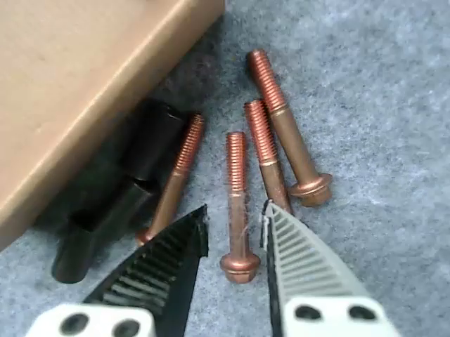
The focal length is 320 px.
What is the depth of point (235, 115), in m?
0.149
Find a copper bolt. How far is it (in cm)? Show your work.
Position in the image: (240, 265)
Edge pixels: (240, 132), (240, 283)
Apparent size = 283 - 132 = 151 px
True size: about 7.4 cm
Depth = focal length * true size / apparent size = 320 * 7.4 / 151 = 15.7 cm
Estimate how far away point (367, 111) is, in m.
0.144
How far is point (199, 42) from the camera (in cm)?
14.2
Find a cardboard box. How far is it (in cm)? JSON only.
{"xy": [80, 60], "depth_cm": 14.6}
